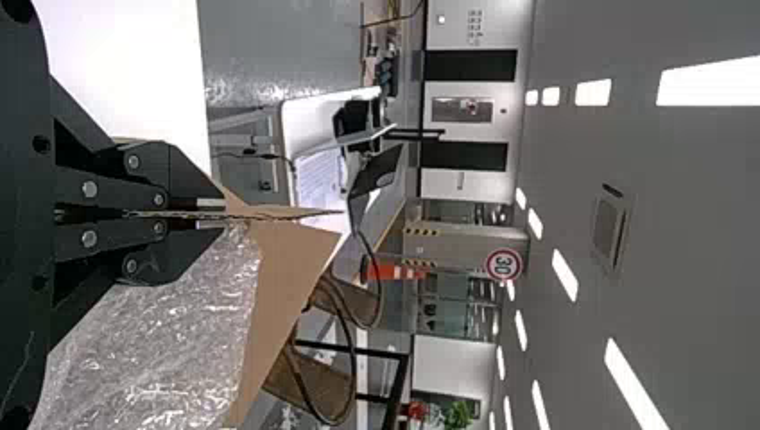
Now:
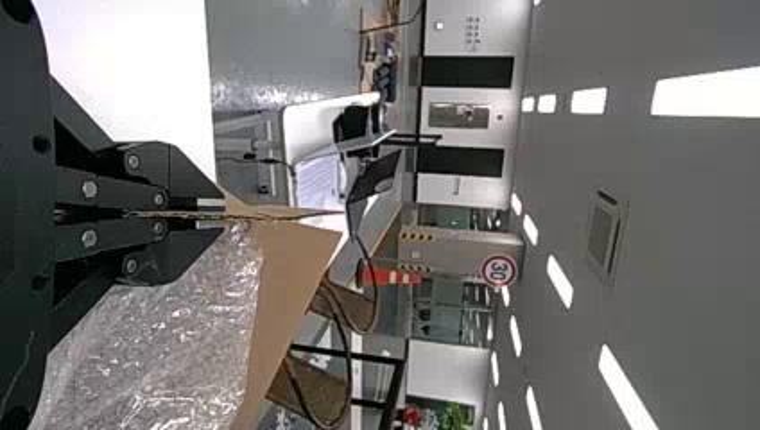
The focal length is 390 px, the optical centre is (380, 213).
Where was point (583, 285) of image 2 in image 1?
[589, 279]
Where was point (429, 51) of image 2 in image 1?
[431, 45]
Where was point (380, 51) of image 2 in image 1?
[382, 45]
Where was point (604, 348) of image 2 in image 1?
[610, 341]
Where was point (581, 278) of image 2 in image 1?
[587, 272]
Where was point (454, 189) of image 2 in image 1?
[458, 183]
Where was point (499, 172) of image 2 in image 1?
[503, 167]
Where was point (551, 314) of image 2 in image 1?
[556, 308]
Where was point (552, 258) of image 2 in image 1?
[557, 252]
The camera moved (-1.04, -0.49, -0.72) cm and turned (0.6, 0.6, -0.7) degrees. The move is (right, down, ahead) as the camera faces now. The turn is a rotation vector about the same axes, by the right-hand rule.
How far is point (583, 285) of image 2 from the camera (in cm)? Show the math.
In image 1: (589, 279)
Lens distortion: small
Without the rotation = (589, 279) rotated by (-0.6, -0.6, 0.7) degrees = (583, 285)
Disparity in x = 583 - 583 = 0 px, too small to triangulate
Depth ≈ 433.7 cm
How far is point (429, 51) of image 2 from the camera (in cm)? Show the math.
In image 1: (431, 45)
Lens distortion: small
Without the rotation = (431, 45) rotated by (-0.6, -0.6, 0.7) degrees = (429, 51)
Disparity in x = 429 - 429 = 0 px, too small to triangulate
Depth ≈ 941.1 cm
